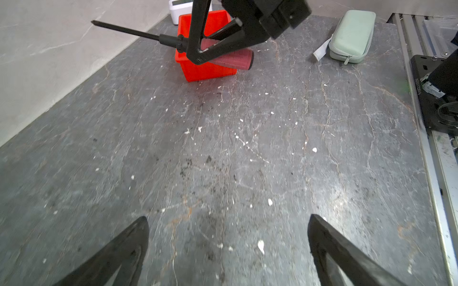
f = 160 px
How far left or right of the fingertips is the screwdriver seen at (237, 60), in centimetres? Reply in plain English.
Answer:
Maybe 1.1 centimeters right.
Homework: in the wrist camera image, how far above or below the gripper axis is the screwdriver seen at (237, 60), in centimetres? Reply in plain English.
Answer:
8.1 centimeters up in the tool frame.
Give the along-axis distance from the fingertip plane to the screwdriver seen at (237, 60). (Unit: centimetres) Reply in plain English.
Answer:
The screwdriver seen at (237, 60): 11.5 centimeters.
